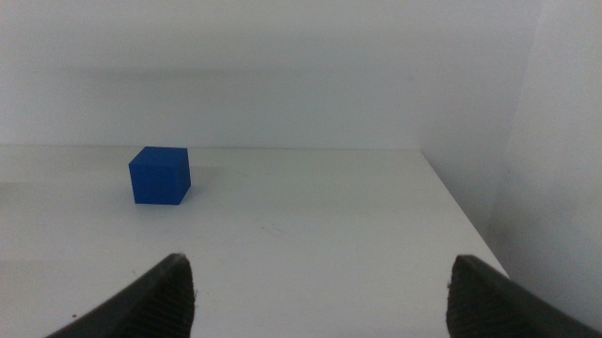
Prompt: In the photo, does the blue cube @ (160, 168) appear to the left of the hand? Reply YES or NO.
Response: YES

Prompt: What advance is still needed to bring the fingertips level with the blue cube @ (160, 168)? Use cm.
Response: Roughly 34.5 centimetres ahead of the tips.

